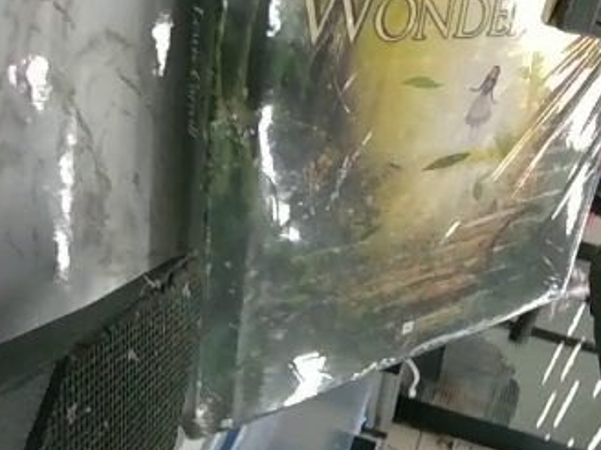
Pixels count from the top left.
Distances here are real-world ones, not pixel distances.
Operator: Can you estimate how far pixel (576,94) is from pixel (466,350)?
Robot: A straight line from pixel (466,350) to pixel (576,94) would be 483.7 cm long.
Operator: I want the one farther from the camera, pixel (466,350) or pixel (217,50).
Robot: Between pixel (466,350) and pixel (217,50), the one lying at greater depth is pixel (466,350).
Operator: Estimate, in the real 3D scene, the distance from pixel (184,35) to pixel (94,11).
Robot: The vector from pixel (184,35) to pixel (94,11) has a length of 3.5 cm.
